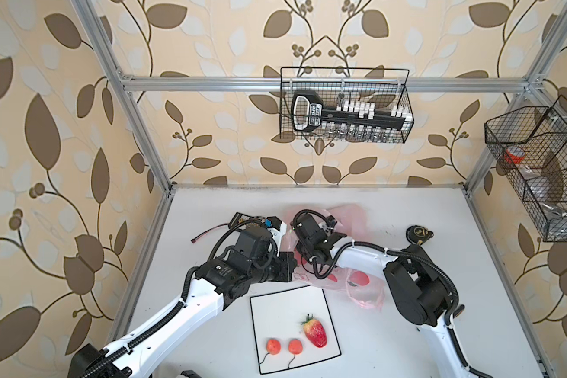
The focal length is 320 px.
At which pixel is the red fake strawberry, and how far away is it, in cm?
(315, 333), 82.8 cm
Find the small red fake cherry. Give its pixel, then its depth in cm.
(295, 346), 81.5 cm
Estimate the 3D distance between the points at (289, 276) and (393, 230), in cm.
54.4
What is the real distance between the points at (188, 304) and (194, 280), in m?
0.05
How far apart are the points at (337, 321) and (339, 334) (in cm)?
3.4
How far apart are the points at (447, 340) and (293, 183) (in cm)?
81.2
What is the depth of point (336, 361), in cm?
81.6
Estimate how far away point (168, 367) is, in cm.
82.1
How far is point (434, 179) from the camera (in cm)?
124.5
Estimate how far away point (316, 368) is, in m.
0.81
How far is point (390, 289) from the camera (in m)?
0.59
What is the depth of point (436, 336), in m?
0.60
